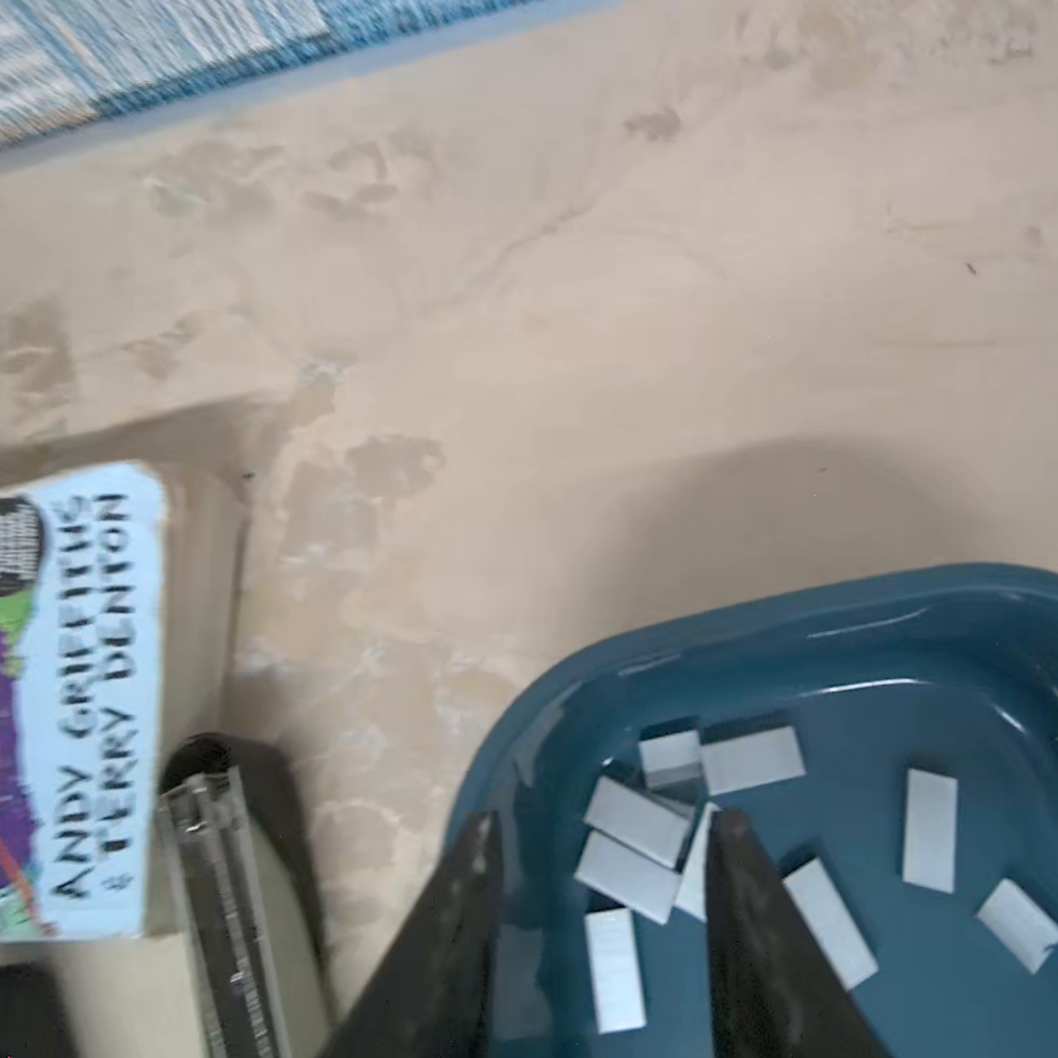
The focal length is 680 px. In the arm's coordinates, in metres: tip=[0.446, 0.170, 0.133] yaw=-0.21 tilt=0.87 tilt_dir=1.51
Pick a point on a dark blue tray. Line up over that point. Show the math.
Dark blue tray: at (998, 676)
Going straight down, the gripper lands at: (661, 815)
Gap right in the picture ≈ 0.092 m
Gap up in the picture ≈ 0.032 m
Picture right, in the arm's axes = (cos(yaw), sin(yaw)) = (cos(-0.21), sin(-0.21)) = (0.978, -0.208)
Picture up, in the arm's axes = (-sin(yaw), cos(yaw)) = (0.208, 0.978)
Move = gap right × picture right + gap up × picture up = 0.092 × (0.978, -0.208) + 0.032 × (0.208, 0.978) = (0.097, 0.012) m
Target = tip + move = (0.446, 0.170) + (0.097, 0.012) = (0.543, 0.182) m
Length of the move = √(0.097² + 0.012²) = 0.098 m
Lined up before the move (within 0.02 m)? 0.098 ≥ 0.02, so no
